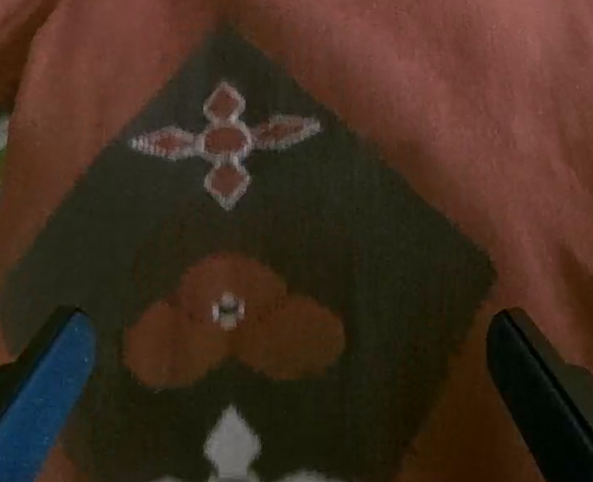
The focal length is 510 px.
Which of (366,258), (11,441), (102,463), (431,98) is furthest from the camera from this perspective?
(431,98)

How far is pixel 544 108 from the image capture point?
19.9 cm

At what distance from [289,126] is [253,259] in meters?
0.058

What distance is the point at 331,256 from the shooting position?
17.5 cm

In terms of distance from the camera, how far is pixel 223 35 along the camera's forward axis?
0.718 ft

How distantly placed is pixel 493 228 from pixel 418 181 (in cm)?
3.3

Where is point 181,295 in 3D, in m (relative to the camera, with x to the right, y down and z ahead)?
(-0.039, 0.019, 0.170)

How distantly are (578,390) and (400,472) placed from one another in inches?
2.98

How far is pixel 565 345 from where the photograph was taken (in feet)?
0.504

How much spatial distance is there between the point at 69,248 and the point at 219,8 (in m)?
0.134

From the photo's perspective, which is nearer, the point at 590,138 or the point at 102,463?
the point at 102,463

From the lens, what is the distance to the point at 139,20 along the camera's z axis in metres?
0.221

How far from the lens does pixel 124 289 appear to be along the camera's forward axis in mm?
171

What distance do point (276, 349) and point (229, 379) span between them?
0.058 feet

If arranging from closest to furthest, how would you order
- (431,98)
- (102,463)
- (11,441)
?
(11,441) → (102,463) → (431,98)

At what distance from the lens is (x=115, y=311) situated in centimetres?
16.7

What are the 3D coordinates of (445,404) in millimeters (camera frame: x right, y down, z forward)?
(46, 52, 150)

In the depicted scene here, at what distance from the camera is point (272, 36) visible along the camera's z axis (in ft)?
0.712

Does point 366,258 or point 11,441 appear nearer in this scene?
point 11,441

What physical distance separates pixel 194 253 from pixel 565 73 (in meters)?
0.184

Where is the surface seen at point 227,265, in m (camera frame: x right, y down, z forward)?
(-0.024, 0.009, 0.175)

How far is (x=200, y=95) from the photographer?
20.6 centimetres

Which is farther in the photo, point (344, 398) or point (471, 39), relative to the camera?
point (471, 39)
